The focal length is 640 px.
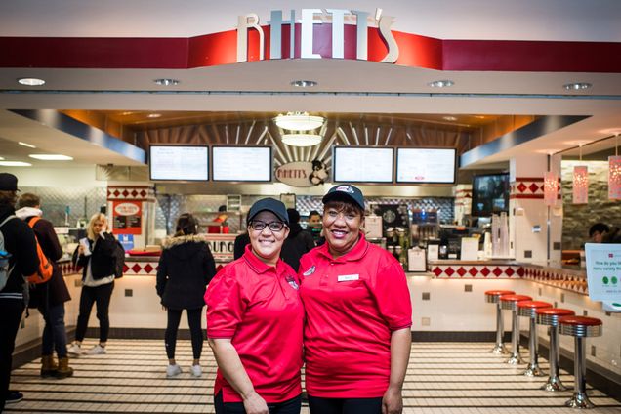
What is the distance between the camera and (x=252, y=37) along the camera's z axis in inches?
163

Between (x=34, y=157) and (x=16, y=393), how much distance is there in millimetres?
6149

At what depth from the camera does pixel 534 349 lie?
656 centimetres

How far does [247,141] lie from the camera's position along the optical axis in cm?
1072

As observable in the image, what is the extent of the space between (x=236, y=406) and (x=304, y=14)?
2.54 meters

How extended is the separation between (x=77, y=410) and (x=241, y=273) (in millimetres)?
3258

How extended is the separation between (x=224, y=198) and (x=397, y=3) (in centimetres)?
719

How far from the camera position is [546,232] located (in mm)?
8953

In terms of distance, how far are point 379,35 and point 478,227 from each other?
22.9 feet

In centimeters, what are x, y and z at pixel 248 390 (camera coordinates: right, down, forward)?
(-23, 69, 240)

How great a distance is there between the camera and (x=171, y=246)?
19.3 ft

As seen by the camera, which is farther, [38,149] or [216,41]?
[38,149]

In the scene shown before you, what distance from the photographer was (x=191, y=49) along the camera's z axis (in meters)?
4.43

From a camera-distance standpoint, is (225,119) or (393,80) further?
(225,119)

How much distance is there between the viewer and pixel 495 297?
734 centimetres

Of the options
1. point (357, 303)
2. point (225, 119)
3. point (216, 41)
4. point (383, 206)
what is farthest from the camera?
point (225, 119)

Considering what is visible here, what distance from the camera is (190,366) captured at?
6.56 meters

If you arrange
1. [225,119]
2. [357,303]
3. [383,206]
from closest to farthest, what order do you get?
1. [357,303]
2. [383,206]
3. [225,119]

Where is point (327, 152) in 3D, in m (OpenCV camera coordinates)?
(0.29, -0.91, 10.68)

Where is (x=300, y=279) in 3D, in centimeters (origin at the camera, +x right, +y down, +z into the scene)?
(-4, 31, 271)

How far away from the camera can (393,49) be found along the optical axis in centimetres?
412

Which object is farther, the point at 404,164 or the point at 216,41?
the point at 404,164

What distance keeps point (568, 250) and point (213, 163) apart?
6.41 metres
